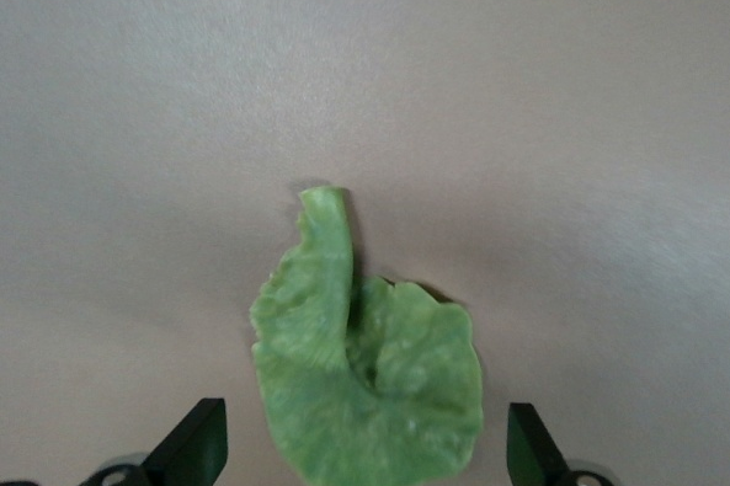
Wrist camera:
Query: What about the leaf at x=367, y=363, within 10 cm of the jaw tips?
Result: yes
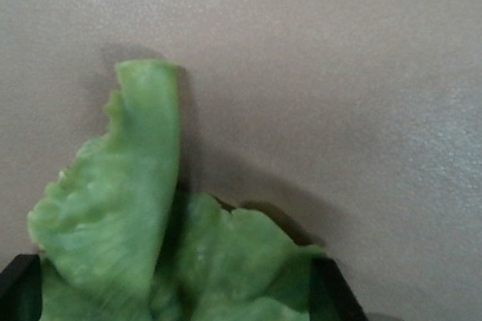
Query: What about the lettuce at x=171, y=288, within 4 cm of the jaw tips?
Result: yes
